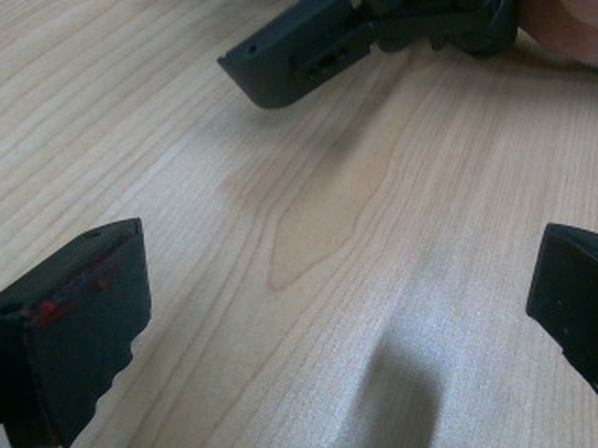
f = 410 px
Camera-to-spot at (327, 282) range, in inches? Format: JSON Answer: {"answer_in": 5}
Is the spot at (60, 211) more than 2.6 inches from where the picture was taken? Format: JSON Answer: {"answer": true}
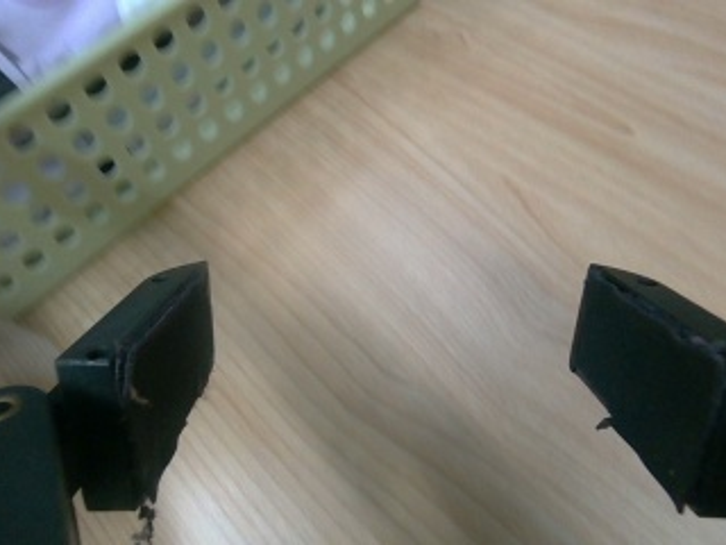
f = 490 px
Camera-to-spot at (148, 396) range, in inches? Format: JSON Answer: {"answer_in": 3}
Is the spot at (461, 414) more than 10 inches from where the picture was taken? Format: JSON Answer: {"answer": false}
